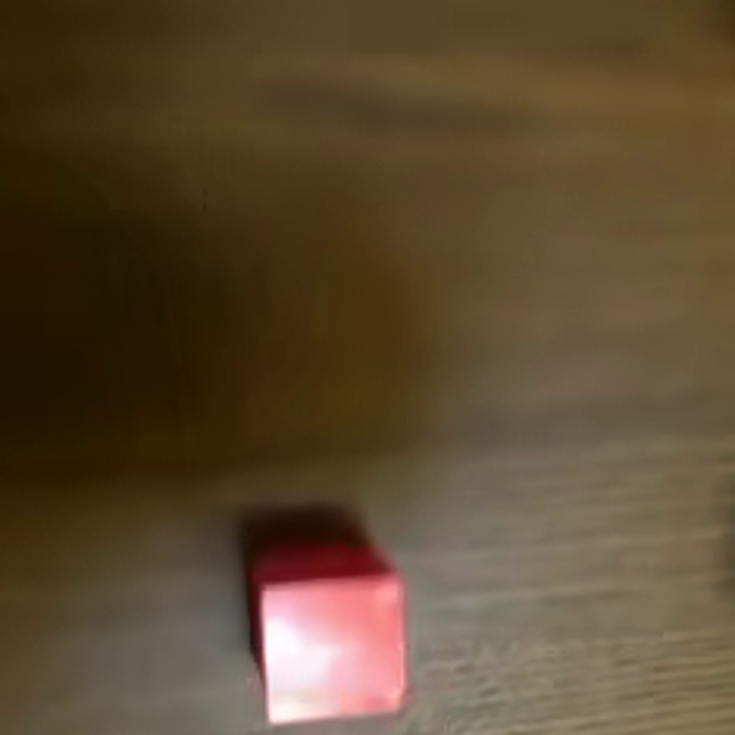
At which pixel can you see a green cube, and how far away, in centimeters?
There isn't a green cube in this view.
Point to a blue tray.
I can't see the blue tray here.
Give the pixel coordinates of the red cube.
column 329, row 620
